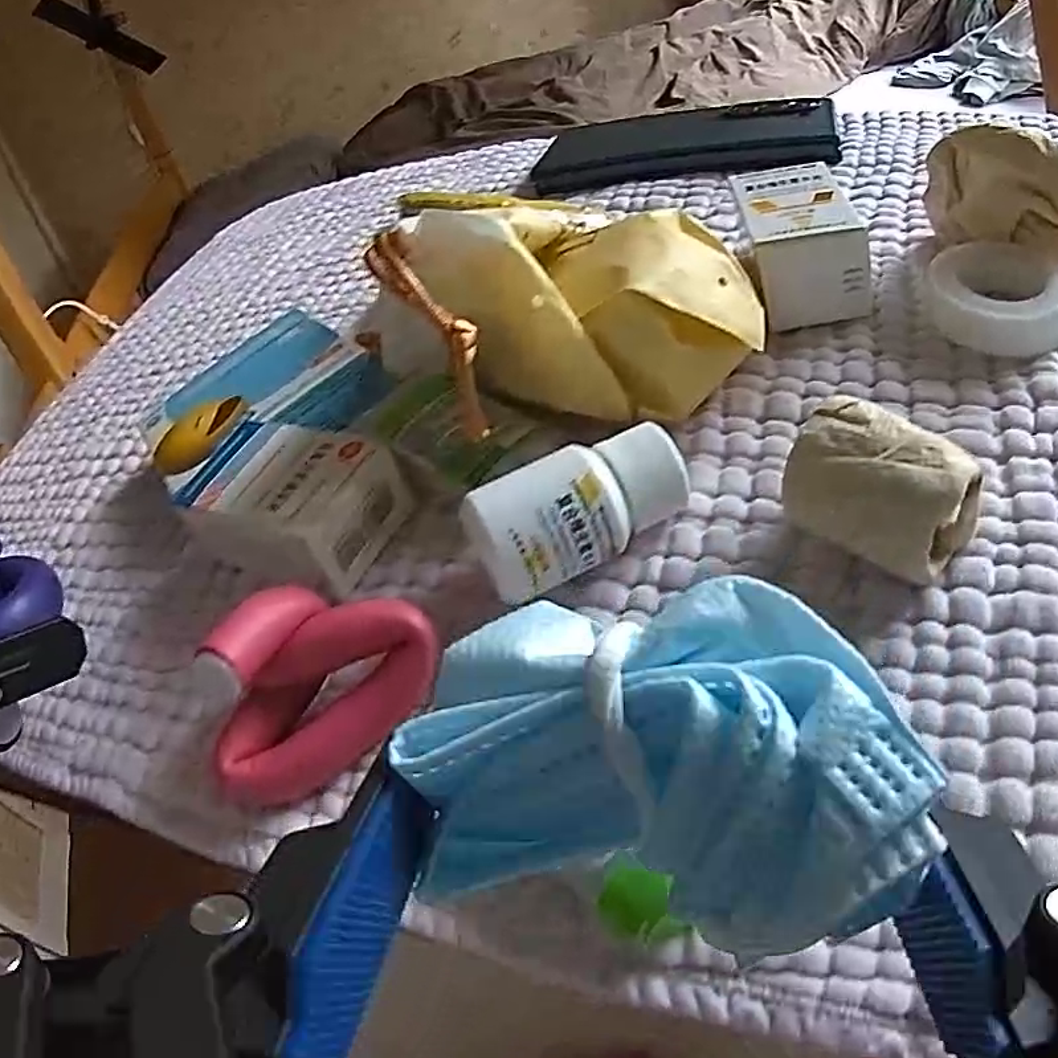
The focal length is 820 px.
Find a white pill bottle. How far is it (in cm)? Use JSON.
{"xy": [570, 513], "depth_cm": 19.3}
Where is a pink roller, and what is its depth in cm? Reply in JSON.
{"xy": [318, 685], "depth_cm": 19.3}
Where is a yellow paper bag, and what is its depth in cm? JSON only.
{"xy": [609, 301], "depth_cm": 21.2}
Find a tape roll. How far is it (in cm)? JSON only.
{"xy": [1000, 301], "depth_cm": 23.7}
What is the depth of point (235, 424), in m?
0.266
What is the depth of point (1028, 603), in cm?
17.7
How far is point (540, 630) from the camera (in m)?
0.109
